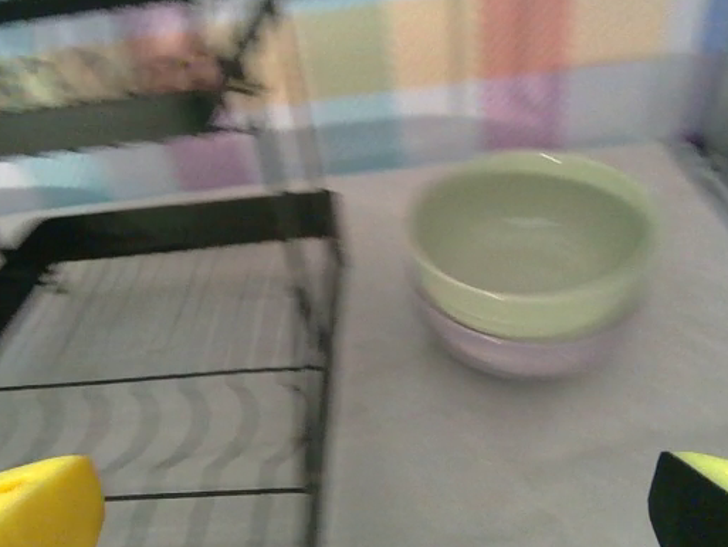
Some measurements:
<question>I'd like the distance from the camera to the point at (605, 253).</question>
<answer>15.0 inches</answer>
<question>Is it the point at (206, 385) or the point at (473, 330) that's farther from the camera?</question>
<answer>The point at (206, 385)</answer>
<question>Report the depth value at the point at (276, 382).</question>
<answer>16.0 inches</answer>
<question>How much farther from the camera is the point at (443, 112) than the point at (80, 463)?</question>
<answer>19.9 inches</answer>
